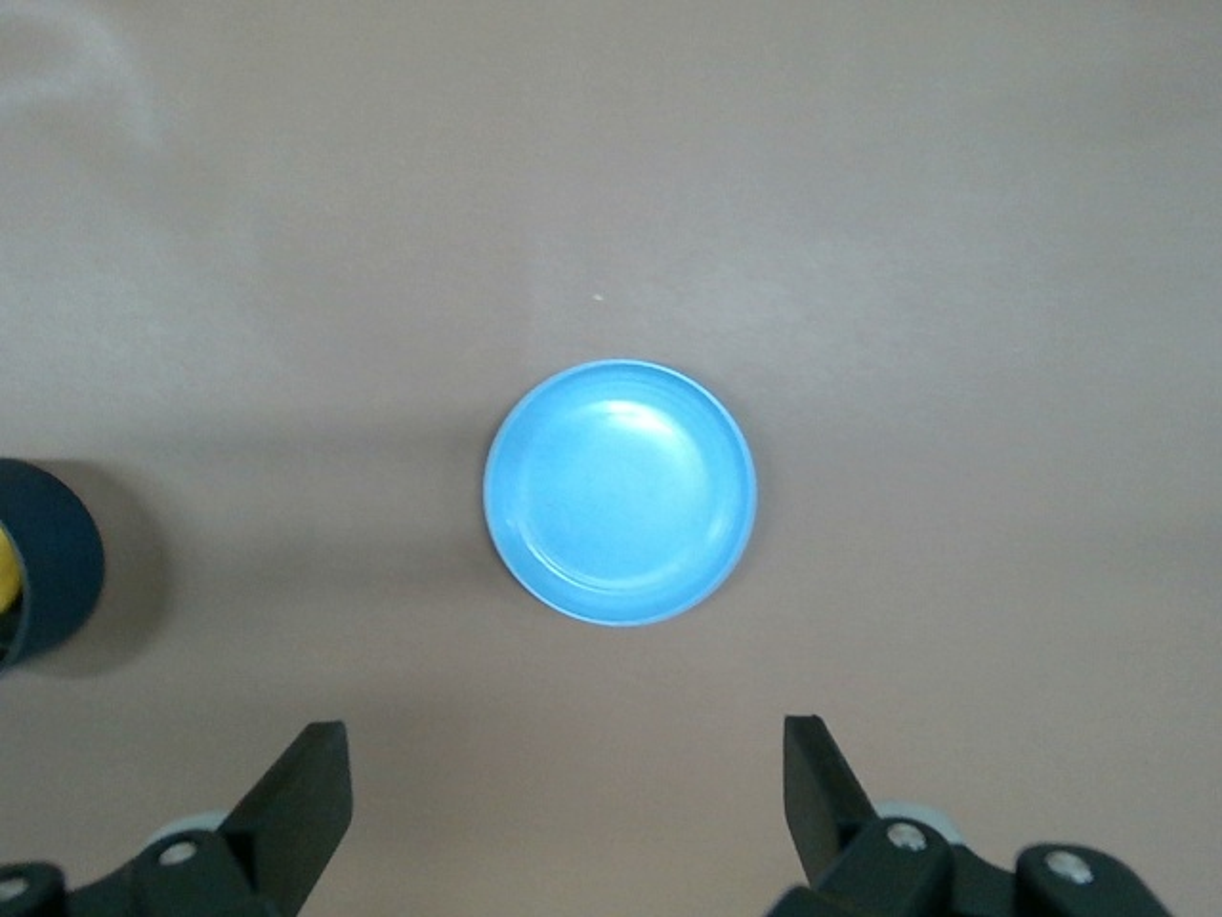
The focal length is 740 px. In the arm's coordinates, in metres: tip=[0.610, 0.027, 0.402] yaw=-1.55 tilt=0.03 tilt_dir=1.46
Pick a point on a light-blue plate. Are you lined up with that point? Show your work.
Light-blue plate: pixel (621, 472)
Going straight down, the gripper lands at: (610, 481)
Offset right in the picture ≈ 0.009 m
Offset up in the picture ≈ 0.007 m
Picture right, in the arm's axes = (cos(yaw), sin(yaw)) = (cos(-1.55), sin(-1.55)) = (0.021, -1.000)
Picture up, in the arm's axes = (-sin(yaw), cos(yaw)) = (1.000, 0.021)
Move = offset right · picture right + offset up · picture up = 0.009 · (0.021, -1.000) + 0.007 · (1.000, 0.021) = (0.007, -0.009) m
New position = tip + move = (0.610, 0.027) + (0.007, -0.009) = (0.617, 0.018) m
Distance to move = √(0.007² + (-0.009)²) = 0.011 m
Lined up (within 0.02 m)? 0.011 < 0.02, so yes
